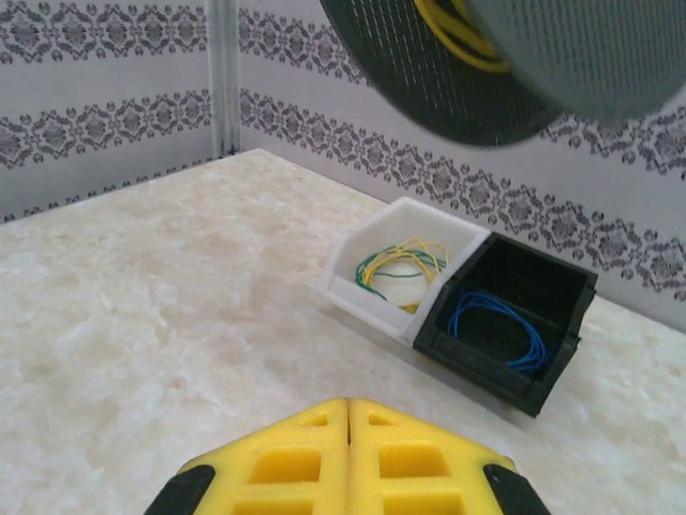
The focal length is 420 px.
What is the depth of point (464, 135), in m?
0.212
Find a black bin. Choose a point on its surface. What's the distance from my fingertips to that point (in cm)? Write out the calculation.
Where the fingertips would meet: at (346, 421), depth ≈ 9.3 cm
Black bin: at (551, 292), depth ≈ 47.4 cm
Forward = object depth - fingertip depth = 47.4 - 9.3 = 38.1 cm
Right of the fingertips ≈ 23.5 cm
Down from the fingertips ≈ -0.1 cm
Total distance = √(forward² + right² + down²) = √(38.1² + 23.5² + (-0.1)²) = 44.8 cm
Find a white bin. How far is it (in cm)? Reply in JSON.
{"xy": [408, 219], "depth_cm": 54.0}
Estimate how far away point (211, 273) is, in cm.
50.1
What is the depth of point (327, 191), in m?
0.710
